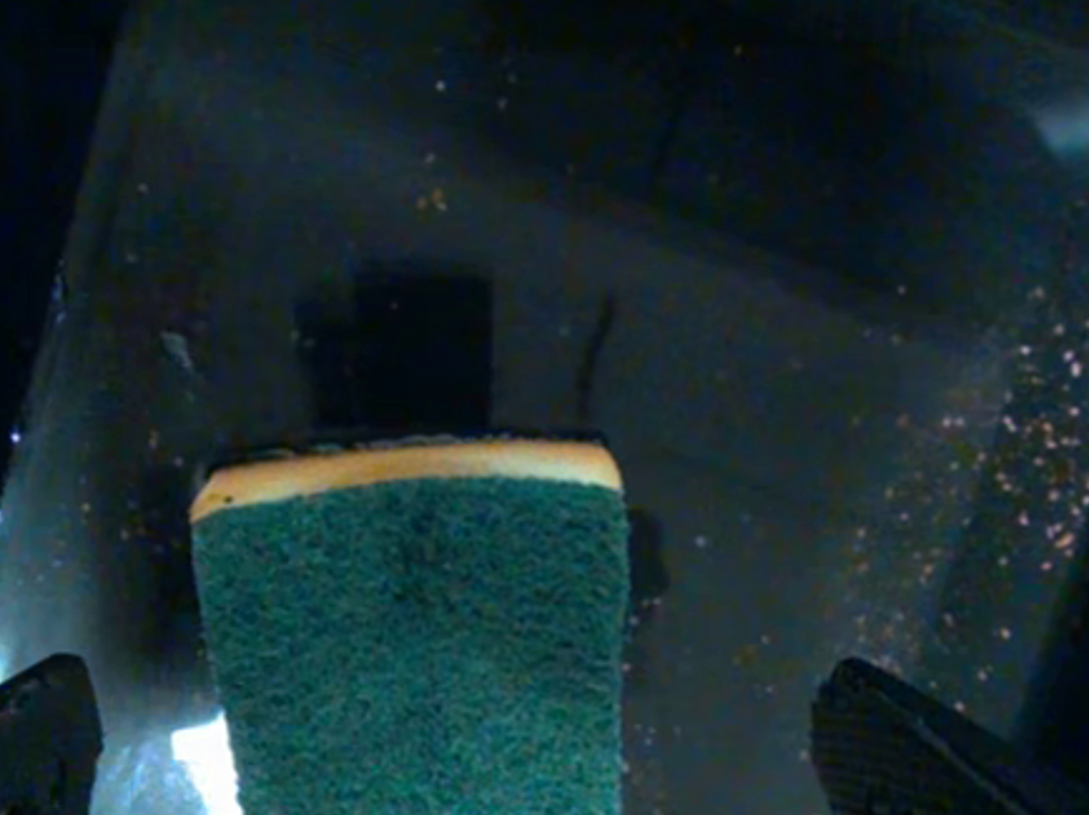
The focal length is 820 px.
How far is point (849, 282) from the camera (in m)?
0.131
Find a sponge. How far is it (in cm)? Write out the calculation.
Pixel: (412, 640)
Edge pixels: (209, 652), (621, 652)
Span in the image = 621 - 209 = 412 px
Real span ~ 4.8 cm
Depth = focal length * real span / span in the image = 820 * 4.8 / 412 = 9.6 cm
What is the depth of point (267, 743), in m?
0.095
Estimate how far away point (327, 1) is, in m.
0.119
